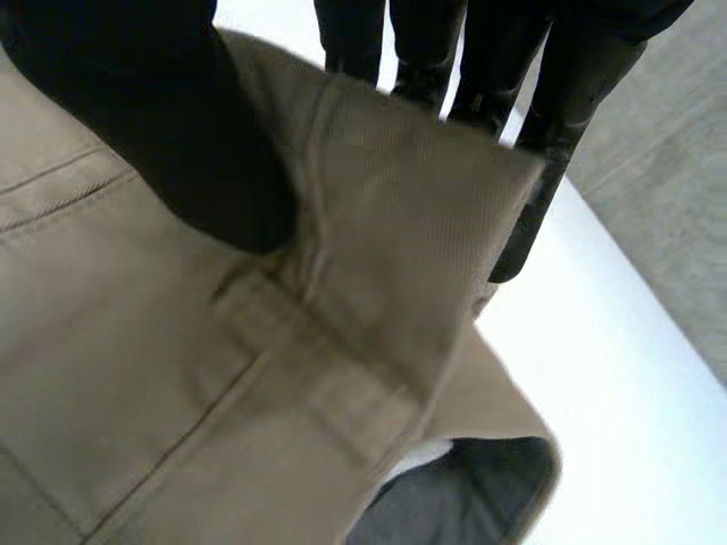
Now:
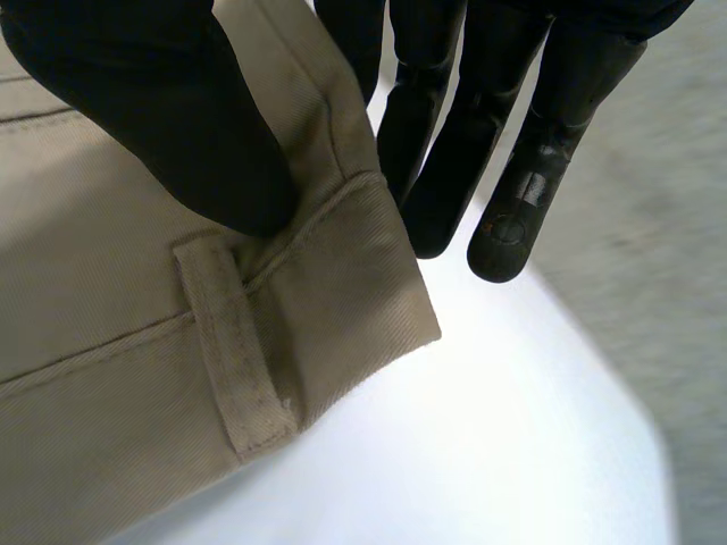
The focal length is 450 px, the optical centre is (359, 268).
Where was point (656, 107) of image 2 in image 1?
out of view
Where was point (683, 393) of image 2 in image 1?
out of view
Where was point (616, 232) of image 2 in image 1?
out of view
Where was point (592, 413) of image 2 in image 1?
out of view
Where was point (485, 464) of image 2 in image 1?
out of view
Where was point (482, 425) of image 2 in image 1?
out of view
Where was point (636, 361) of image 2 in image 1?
out of view
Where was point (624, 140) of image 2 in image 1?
out of view
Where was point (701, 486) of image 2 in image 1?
out of view
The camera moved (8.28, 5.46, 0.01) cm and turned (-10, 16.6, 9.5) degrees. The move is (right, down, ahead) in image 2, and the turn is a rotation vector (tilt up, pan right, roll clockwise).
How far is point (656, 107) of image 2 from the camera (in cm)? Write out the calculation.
In image 1: out of view, so can't triangulate
Depth ≈ 49.4 cm
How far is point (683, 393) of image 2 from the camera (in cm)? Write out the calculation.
In image 1: out of view, so can't triangulate
Depth ≈ 56.2 cm
